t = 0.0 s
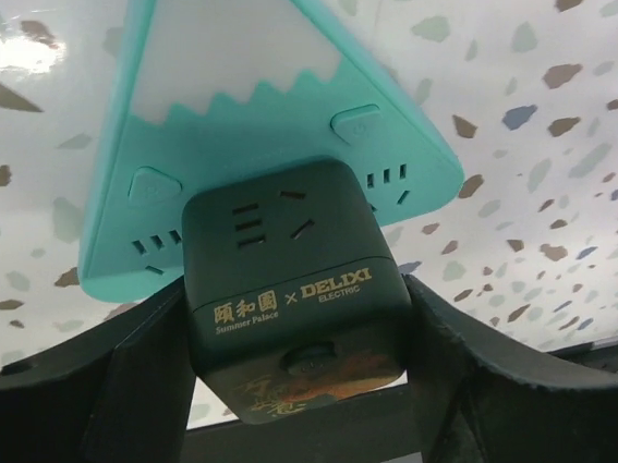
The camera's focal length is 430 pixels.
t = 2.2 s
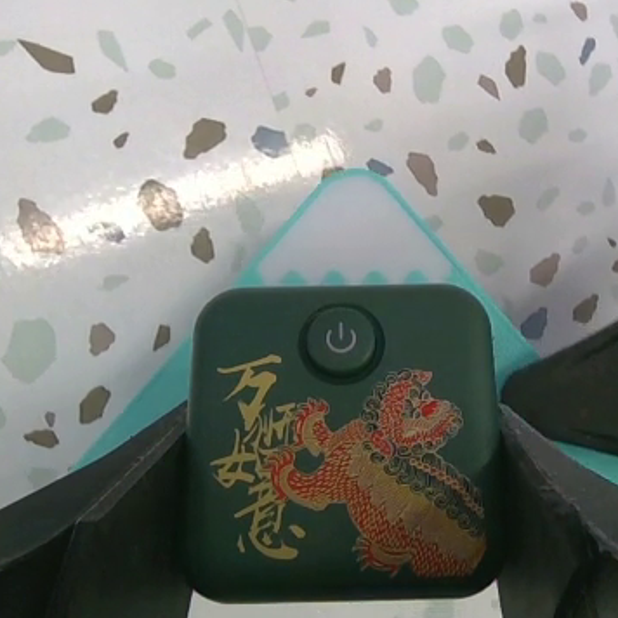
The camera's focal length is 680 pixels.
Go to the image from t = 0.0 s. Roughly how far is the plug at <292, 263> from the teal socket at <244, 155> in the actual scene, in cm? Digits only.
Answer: 3.8
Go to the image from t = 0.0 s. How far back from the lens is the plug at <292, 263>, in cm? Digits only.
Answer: 11.5
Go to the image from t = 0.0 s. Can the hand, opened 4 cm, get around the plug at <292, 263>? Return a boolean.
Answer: false
